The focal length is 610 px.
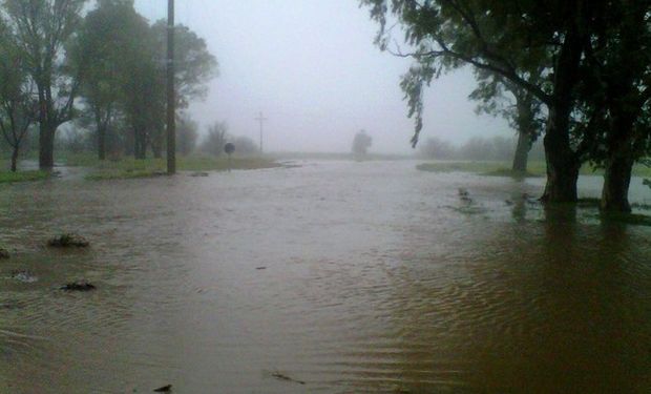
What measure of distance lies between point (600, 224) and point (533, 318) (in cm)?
890

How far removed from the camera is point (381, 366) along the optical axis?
15.5 ft

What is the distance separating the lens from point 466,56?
1998 cm

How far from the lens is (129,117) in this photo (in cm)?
5281

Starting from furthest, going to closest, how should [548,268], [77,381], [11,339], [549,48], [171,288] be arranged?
[549,48], [548,268], [171,288], [11,339], [77,381]

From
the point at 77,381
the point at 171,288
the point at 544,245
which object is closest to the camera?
the point at 77,381

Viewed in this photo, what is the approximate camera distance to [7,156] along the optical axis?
6288 cm

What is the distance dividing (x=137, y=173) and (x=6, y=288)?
1030 inches

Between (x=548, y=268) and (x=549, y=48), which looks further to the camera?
(x=549, y=48)

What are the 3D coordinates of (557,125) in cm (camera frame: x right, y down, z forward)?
(723, -223, 1892)

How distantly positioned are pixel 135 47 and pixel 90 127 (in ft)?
78.2

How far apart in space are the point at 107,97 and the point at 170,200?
1070 inches

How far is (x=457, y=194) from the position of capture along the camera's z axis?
2275 centimetres

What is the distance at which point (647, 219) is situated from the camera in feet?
47.7

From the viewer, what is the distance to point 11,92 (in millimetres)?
31984

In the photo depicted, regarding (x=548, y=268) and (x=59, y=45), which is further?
(x=59, y=45)

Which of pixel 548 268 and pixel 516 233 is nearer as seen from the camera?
pixel 548 268

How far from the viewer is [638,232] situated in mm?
12539

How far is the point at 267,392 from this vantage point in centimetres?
418

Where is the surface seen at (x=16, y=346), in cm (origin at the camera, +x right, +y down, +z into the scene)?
(-255, 123, 499)

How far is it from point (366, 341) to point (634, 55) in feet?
39.4

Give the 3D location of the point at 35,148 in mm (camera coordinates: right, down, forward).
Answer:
(-34516, -5742, 72000)

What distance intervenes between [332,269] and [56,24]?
33087 mm
